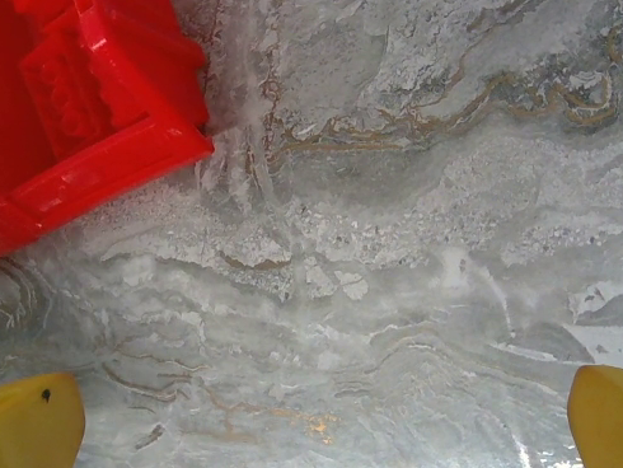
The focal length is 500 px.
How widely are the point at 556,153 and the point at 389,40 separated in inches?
3.41

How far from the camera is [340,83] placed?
0.748ft

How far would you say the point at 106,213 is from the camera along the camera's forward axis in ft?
0.939

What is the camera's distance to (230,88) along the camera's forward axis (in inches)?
9.87

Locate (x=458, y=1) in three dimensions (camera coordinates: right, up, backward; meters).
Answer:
(0.063, 0.100, -0.206)

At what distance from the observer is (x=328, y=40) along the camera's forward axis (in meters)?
0.229

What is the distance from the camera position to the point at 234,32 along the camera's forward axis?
0.248m

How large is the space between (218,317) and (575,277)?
168 millimetres

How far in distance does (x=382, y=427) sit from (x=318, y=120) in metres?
0.145

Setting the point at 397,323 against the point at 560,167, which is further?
the point at 397,323

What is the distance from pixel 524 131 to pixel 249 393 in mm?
179

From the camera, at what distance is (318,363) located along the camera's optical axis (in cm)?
23.9

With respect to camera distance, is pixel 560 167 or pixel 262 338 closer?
pixel 560 167

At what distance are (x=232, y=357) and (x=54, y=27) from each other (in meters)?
0.198

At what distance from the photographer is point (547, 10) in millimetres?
193

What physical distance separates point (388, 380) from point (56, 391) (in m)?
0.164

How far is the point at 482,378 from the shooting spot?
21.1cm

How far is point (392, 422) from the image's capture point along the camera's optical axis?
0.227m

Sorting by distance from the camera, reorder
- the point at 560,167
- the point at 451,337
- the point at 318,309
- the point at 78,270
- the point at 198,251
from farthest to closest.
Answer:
the point at 78,270 → the point at 198,251 → the point at 318,309 → the point at 451,337 → the point at 560,167

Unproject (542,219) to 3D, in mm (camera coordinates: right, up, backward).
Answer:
(93, 6, -198)

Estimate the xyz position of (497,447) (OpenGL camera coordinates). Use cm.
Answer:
(7.8, -8.9, -21.0)

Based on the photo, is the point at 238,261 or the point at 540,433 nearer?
the point at 540,433

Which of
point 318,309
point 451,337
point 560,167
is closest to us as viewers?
point 560,167
